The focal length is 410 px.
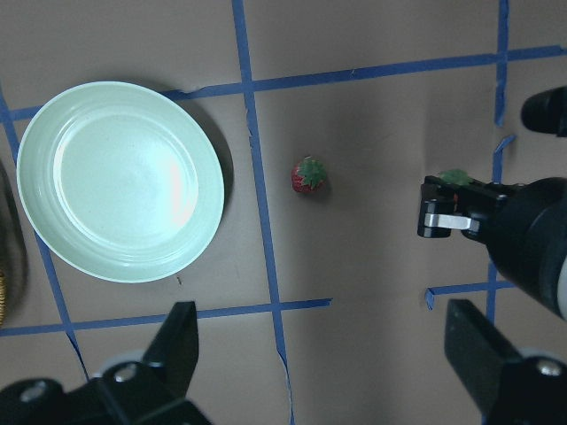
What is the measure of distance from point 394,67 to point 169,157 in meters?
0.230

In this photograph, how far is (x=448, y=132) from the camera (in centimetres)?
40.2

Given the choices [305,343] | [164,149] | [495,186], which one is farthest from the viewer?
[305,343]

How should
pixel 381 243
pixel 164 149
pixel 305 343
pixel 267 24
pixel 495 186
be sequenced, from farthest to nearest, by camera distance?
pixel 305 343, pixel 381 243, pixel 164 149, pixel 267 24, pixel 495 186

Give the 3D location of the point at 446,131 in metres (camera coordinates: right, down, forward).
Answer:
(0.151, -0.077, 0.402)

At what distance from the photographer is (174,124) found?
1.271 ft

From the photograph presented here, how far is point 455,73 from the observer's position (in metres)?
0.386

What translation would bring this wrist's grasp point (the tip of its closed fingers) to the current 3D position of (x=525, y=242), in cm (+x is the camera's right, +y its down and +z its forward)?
(11.2, -2.2, 5.8)

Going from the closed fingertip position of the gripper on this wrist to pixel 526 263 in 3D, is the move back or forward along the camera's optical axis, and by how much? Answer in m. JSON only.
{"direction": "forward", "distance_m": 0.054}

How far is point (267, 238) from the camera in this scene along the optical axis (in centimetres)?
43.6

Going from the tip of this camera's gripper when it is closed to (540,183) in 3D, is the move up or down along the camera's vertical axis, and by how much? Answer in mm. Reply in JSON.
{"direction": "up", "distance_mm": 55}

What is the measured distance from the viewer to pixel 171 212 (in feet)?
1.379

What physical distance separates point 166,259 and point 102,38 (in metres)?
0.218

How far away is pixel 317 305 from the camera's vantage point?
46.0 centimetres

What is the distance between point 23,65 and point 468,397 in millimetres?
598

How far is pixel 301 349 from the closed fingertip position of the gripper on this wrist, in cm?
34.0

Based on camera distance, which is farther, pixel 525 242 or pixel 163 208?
pixel 163 208

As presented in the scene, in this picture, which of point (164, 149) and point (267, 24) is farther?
point (164, 149)

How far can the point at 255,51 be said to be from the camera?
0.380 m

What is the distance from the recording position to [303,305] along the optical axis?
46.0 centimetres

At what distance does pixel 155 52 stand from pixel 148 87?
0.032 m

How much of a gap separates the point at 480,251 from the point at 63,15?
1.529 ft

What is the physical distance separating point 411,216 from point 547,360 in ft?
1.104

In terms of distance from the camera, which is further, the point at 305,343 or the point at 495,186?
the point at 305,343

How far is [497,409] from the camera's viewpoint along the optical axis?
0.080 m

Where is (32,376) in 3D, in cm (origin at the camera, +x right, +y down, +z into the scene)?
(-30.6, 19.7, 48.8)

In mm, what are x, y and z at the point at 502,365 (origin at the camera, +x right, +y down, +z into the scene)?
(55, 40, 107)
